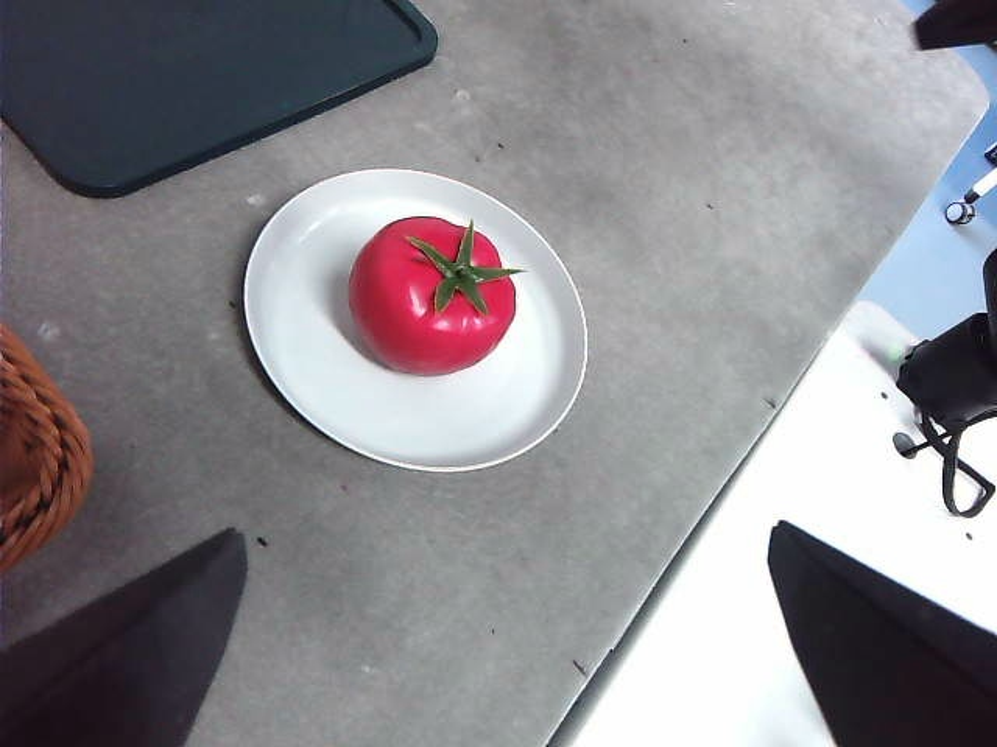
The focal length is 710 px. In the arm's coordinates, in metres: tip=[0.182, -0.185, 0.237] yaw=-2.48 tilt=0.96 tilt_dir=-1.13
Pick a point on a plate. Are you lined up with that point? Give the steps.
Plate: pixel (530, 374)
Going straight down, the gripper lands at: (360, 713)
Error right in the picture ~ 0.074 m
Error up in the picture ~ 0.177 m
Picture right, in the arm's axes = (cos(yaw), sin(yaw)) = (cos(-2.48), sin(-2.48)) = (-0.789, -0.614)
Picture up, in the arm's axes = (-sin(yaw), cos(yaw)) = (0.614, -0.789)
Move = error right * picture right + error up * picture up = 0.074 * (-0.789, -0.614) + 0.177 * (0.614, -0.789) = (0.050, -0.185) m
New position = tip + move = (0.182, -0.185) + (0.050, -0.185) = (0.232, -0.370) m
Distance to move = sqrt(0.050**2 + (-0.185)**2) = 0.192 m
Lined up (within 0.02 m)? 0.192 >= 0.02, so no
